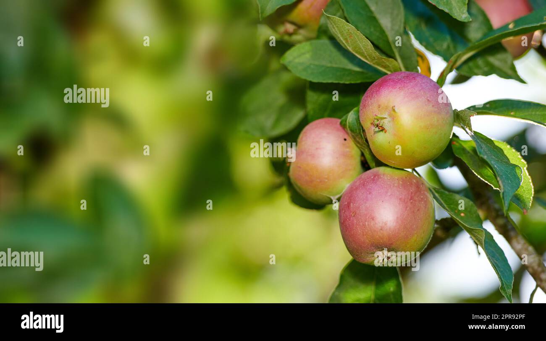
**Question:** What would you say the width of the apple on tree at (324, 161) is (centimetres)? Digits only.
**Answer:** 6.4

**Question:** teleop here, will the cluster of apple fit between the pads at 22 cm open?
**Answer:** Yep

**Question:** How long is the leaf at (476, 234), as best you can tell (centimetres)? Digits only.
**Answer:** 9.5

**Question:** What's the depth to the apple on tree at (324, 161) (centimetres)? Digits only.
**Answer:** 59.3

